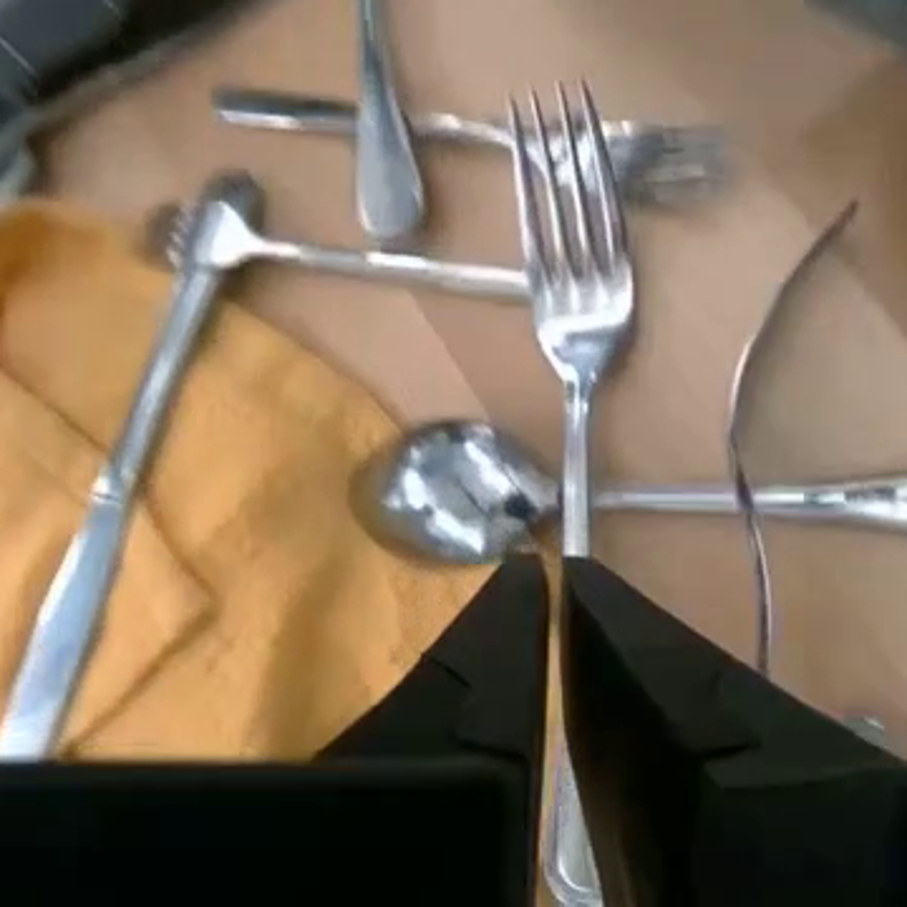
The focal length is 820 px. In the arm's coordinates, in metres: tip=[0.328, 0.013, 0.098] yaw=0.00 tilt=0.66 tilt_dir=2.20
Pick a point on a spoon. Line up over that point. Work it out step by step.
Spoon: at (721, 500)
Spot straight below the gripper: (696, 582)
Error right in the picture ≈ 0.007 m
Error up in the picture ≈ 0.020 m
Picture right, in the arm's axes = (cos(yaw), sin(yaw)) = (cos(0.00), sin(0.00)) = (1.000, 0.000)
Picture up, in the arm's axes = (-sin(yaw), cos(yaw)) = (0.000, 1.000)
Move = error right × picture right + error up × picture up = 0.007 × (1.000, 0.000) + 0.020 × (0.000, 1.000) = (0.007, 0.020) m
New position = tip + move = (0.328, 0.013) + (0.007, 0.020) = (0.335, 0.033) m
Length of the move = √(0.007² + 0.020²) = 0.021 m
Lined up already (within 0.02 m)? 0.021 ≥ 0.02, so no
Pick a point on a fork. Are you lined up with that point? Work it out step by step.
Fork: at (575, 301)
Spot straight below the gripper: (696, 582)
Error right in the picture ≈ -0.027 m
Error up in the picture ≈ 0.072 m
Picture right, in the arm's axes = (cos(yaw), sin(yaw)) = (cos(0.00), sin(0.00)) = (1.000, 0.000)
Picture up, in the arm's axes = (-sin(yaw), cos(yaw)) = (0.000, 1.000)
Move = error right × picture right + error up × picture up = -0.027 × (1.000, 0.000) + 0.072 × (0.000, 1.000) = (-0.027, 0.072) m
New position = tip + move = (0.328, 0.013) + (-0.027, 0.072) = (0.301, 0.085) m
Length of the move = √((-0.027)² + 0.072²) = 0.077 m
Lined up (within 0.02 m)? 0.077 ≥ 0.02, so no
